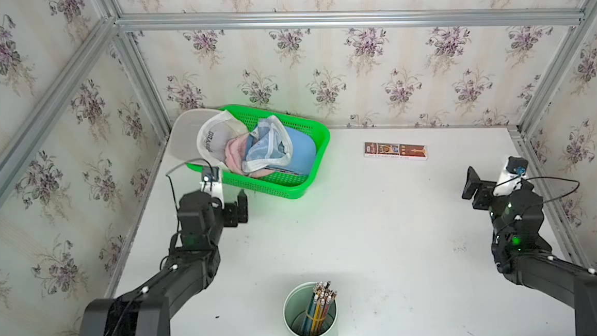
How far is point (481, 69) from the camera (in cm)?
112.5
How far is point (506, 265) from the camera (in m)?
0.688
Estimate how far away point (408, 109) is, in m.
1.226
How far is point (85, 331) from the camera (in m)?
0.435
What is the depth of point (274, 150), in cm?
102.4
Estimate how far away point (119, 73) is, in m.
1.019
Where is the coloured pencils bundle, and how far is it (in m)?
(324, 297), 0.698 m
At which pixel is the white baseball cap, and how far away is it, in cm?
(198, 137), 105.8 cm
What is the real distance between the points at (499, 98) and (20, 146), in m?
1.206
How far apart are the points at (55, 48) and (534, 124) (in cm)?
131.3
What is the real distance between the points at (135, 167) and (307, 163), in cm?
50.0
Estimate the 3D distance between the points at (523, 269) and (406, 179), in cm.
49.7
